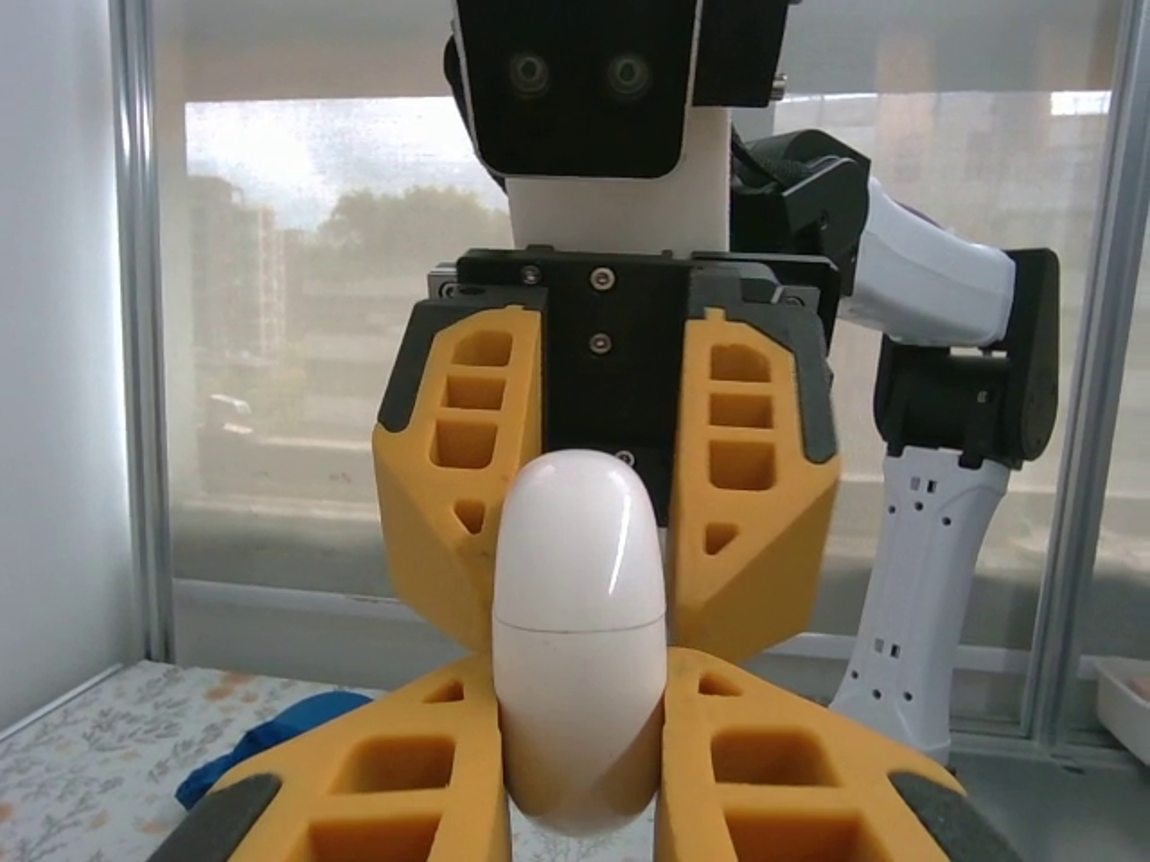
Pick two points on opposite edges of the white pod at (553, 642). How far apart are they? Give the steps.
Actual span ≈ 1.9 cm
Opposite edges: (493, 642), (665, 642)
Apparent span = 665 - 493 = 172 px
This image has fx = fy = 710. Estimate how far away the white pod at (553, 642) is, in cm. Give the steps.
Distance = focal length × actual span / apparent span = 710 × 1.9 / 172 = 7.8 cm
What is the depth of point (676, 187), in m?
0.159
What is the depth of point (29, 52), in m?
0.699
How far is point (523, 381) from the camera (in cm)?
12.5
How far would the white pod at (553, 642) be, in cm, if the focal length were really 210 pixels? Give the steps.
Distance = focal length × actual span / apparent span = 210 × 1.9 / 172 = 2.3 cm
